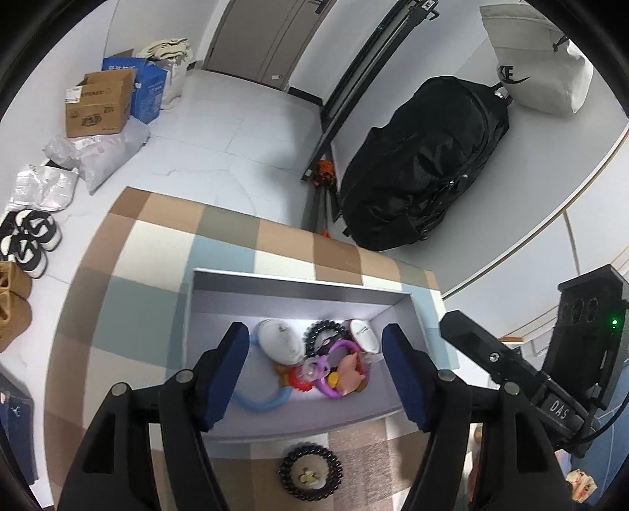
Tell me the distance from the viewpoint to the checked cloth. Give it in cm.
About 17.0cm

Find which of the grey open box and the black backpack lies farther from the camera.
The black backpack

Quick check: width of the white round case, in cm?
About 4.4cm

